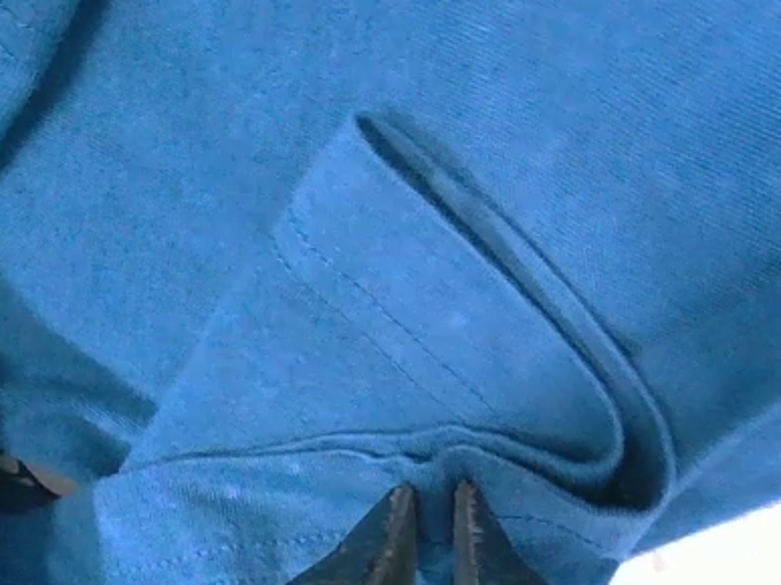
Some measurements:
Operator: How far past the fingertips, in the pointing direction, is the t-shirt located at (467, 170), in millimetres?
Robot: 27 mm
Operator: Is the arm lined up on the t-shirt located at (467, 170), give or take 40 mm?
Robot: no
